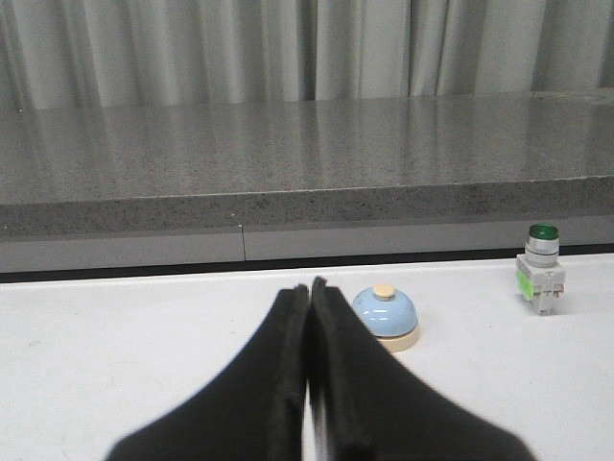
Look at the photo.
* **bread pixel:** No bread in view.
* **bell position in the image:** (385, 316)
* **the point at (162, 44) → the point at (533, 42) length:** 826 mm.
